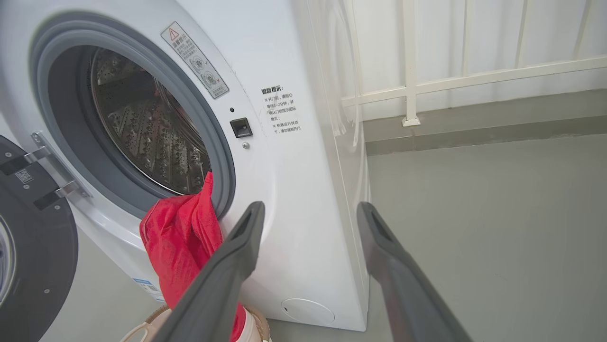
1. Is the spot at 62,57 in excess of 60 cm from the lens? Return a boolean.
False
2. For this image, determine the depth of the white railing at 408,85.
About 88.8 cm.
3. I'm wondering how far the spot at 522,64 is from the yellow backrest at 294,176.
No yellow backrest in this image.
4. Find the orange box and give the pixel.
Not in the image.
